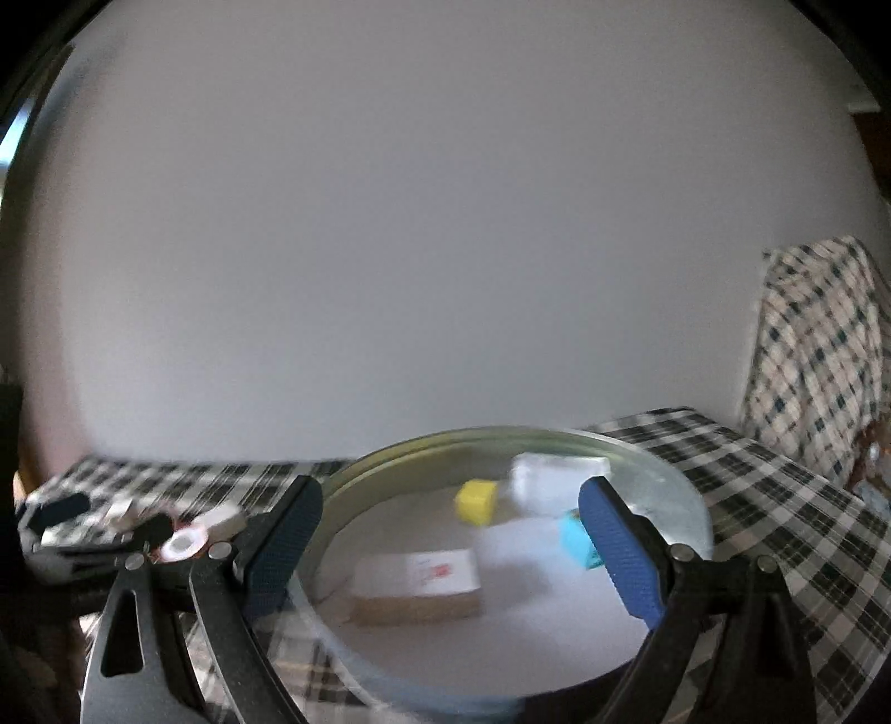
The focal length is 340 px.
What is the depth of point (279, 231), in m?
0.35
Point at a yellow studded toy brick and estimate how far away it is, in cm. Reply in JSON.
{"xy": [474, 501], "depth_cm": 26.8}
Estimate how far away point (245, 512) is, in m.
0.28
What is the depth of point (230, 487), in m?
0.35
